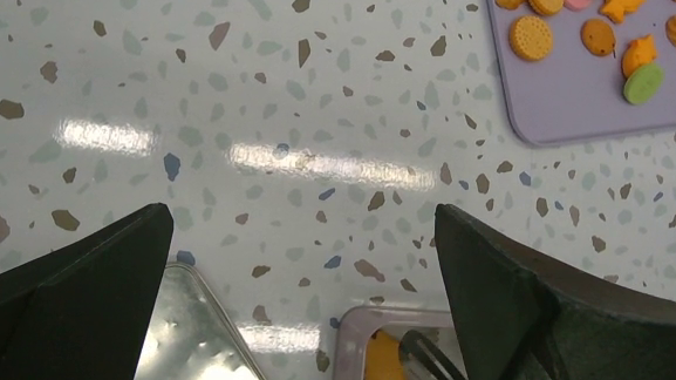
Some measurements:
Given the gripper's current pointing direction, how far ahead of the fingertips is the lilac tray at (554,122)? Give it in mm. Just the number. 241
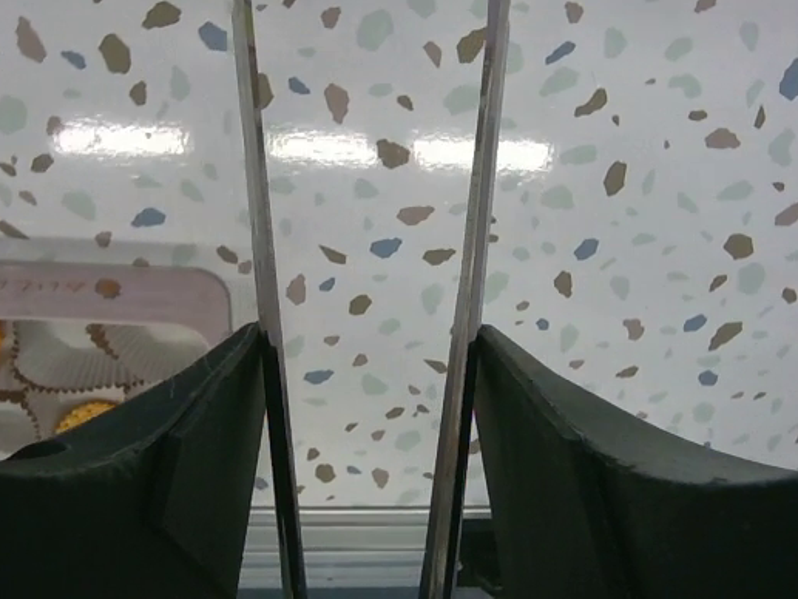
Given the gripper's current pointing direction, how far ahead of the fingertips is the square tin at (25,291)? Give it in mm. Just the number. 114
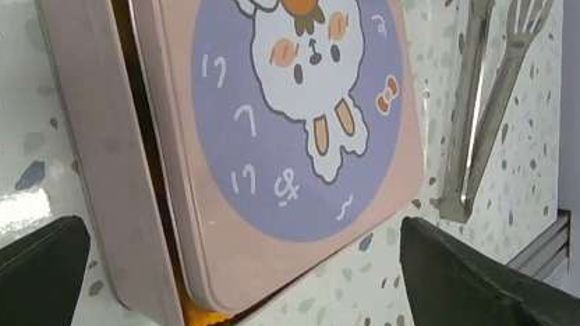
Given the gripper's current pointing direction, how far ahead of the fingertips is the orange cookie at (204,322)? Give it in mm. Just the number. 18
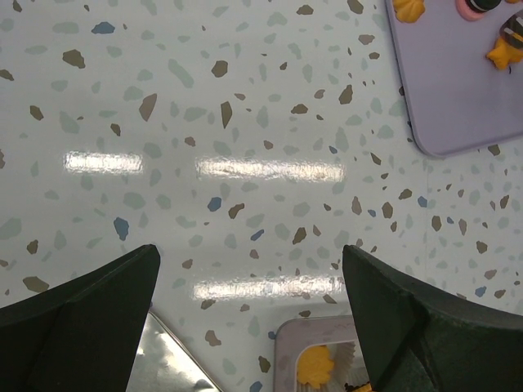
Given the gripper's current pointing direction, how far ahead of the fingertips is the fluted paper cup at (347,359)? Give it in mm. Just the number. 10
